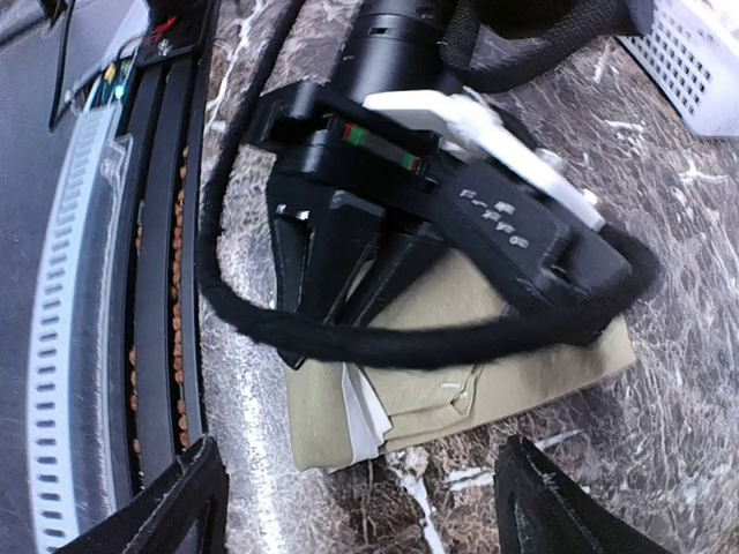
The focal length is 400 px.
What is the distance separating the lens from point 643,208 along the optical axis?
215 millimetres

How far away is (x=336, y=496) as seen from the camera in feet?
0.526

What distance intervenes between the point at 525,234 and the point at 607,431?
0.154m

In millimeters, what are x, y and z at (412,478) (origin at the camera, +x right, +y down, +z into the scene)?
(24, 91, 162)

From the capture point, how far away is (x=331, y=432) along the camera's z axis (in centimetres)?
15.1

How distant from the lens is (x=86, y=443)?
0.167 meters

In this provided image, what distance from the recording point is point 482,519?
0.498 feet

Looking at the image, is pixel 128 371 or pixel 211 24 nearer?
pixel 128 371

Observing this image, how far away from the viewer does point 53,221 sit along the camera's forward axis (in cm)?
22.9

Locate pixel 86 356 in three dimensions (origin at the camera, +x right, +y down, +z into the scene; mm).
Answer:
(-157, 45, 187)

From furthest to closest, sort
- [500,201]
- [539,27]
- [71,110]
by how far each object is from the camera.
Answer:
[71,110] > [539,27] > [500,201]

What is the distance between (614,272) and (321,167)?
0.085m

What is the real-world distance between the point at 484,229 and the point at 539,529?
66mm

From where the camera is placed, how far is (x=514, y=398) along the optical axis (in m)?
0.162

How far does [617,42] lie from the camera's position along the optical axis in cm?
29.8

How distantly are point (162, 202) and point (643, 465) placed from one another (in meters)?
0.322

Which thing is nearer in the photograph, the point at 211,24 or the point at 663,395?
the point at 663,395

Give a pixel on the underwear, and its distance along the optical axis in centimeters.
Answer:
[531, 369], 16.2 centimeters
